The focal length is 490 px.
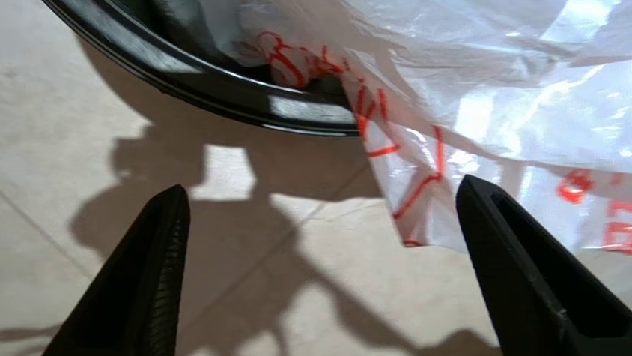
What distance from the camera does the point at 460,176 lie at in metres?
0.14

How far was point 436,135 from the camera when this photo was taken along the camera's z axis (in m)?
0.13

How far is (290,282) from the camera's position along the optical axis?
44.3cm

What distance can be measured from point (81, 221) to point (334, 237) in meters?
0.22

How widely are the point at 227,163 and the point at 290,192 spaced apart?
0.06 m

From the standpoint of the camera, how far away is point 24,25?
1.219ft

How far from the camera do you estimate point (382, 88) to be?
12.8 centimetres

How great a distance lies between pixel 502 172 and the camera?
0.458ft

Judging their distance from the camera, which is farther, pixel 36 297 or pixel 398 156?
pixel 36 297

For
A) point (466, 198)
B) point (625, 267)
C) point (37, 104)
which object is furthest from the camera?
point (625, 267)

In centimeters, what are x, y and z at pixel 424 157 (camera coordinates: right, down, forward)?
(2.9, -0.5, 13.7)

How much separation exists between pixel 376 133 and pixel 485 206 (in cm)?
3.5

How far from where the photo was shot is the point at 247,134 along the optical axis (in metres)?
0.42

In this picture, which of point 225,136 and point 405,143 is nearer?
point 405,143

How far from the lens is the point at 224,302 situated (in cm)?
43.2

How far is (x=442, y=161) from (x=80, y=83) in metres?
0.34

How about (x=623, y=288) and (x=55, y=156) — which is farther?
(x=623, y=288)

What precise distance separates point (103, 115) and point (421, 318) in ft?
1.14

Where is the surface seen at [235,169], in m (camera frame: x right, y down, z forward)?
(-0.071, -0.007, 0.420)

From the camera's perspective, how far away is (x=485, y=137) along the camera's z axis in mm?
131

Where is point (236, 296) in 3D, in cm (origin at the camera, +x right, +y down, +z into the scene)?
(-7.3, 10.8, 43.4)

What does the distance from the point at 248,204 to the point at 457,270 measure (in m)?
0.22

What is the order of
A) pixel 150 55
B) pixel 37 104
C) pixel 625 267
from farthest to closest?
pixel 625 267, pixel 37 104, pixel 150 55
